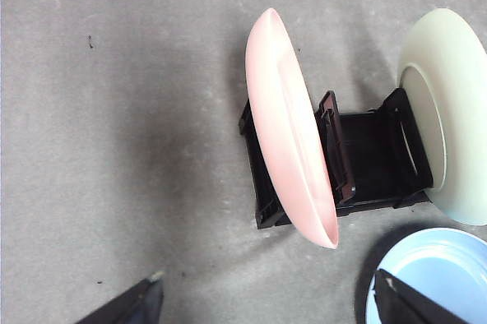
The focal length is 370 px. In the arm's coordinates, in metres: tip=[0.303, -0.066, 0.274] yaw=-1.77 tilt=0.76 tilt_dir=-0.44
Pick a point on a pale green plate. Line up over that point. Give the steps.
Pale green plate: pixel (461, 109)
Going straight down, the gripper lands at: (213, 320)
Offset right in the picture ~ 0.150 m
Offset up in the picture ~ 0.131 m
Picture right, in the arm's axes = (cos(yaw), sin(yaw)) = (cos(-1.77), sin(-1.77)) = (-0.198, -0.980)
Picture up, in the arm's axes = (-sin(yaw), cos(yaw)) = (0.980, -0.198)
Move = offset right * picture right + offset up * picture up = 0.150 * (-0.198, -0.980) + 0.131 * (0.980, -0.198) = (0.099, -0.173) m
New position = tip + move = (0.303, -0.066) + (0.099, -0.173) = (0.402, -0.239) m
Length of the move = sqrt(0.099**2 + (-0.173)**2) = 0.199 m
Lined up already (within 0.02 m)? 0.199 >= 0.02, so no
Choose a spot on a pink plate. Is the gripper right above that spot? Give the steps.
Pink plate: pixel (292, 127)
Going straight down, the gripper lands at: (213, 320)
Offset right in the picture ~ 0.029 m
Offset up in the picture ~ 0.107 m
Picture right, in the arm's axes = (cos(yaw), sin(yaw)) = (cos(-1.77), sin(-1.77)) = (-0.198, -0.980)
Picture up, in the arm's axes = (-sin(yaw), cos(yaw)) = (0.980, -0.198)
Move = offset right * picture right + offset up * picture up = 0.029 * (-0.198, -0.980) + 0.107 * (0.980, -0.198) = (0.099, -0.050) m
New position = tip + move = (0.303, -0.066) + (0.099, -0.050) = (0.402, -0.116) m
Length of the move = sqrt(0.099**2 + (-0.050)**2) = 0.111 m
Lined up (within 0.02 m)? 0.111 >= 0.02, so no
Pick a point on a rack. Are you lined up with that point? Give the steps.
Rack: pixel (371, 159)
Going straight down, the gripper lands at: (213, 320)
Offset right in the picture ~ 0.167 m
Offset up in the picture ~ 0.173 m
Picture right, in the arm's axes = (cos(yaw), sin(yaw)) = (cos(-1.77), sin(-1.77)) = (-0.198, -0.980)
Picture up, in the arm's axes = (-sin(yaw), cos(yaw)) = (0.980, -0.198)
Move = offset right * picture right + offset up * picture up = 0.167 * (-0.198, -0.980) + 0.173 * (0.980, -0.198) = (0.136, -0.198) m
New position = tip + move = (0.303, -0.066) + (0.136, -0.198) = (0.439, -0.264) m
Length of the move = sqrt(0.136**2 + (-0.198)**2) = 0.240 m
Lined up (within 0.02 m)? 0.240 >= 0.02, so no
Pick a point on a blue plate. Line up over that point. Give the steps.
Blue plate: pixel (453, 299)
Going straight down, the gripper lands at: (213, 320)
Offset right in the picture ~ 0.260 m
Offset up in the picture ~ 0.023 m
Picture right, in the arm's axes = (cos(yaw), sin(yaw)) = (cos(-1.77), sin(-1.77)) = (-0.198, -0.980)
Picture up, in the arm's axes = (-sin(yaw), cos(yaw)) = (0.980, -0.198)
Move = offset right * picture right + offset up * picture up = 0.260 * (-0.198, -0.980) + 0.023 * (0.980, -0.198) = (-0.029, -0.259) m
New position = tip + move = (0.303, -0.066) + (-0.029, -0.259) = (0.274, -0.325) m
Length of the move = sqrt((-0.029)**2 + (-0.259)**2) = 0.261 m
Lined up already (within 0.02 m)? 0.261 >= 0.02, so no
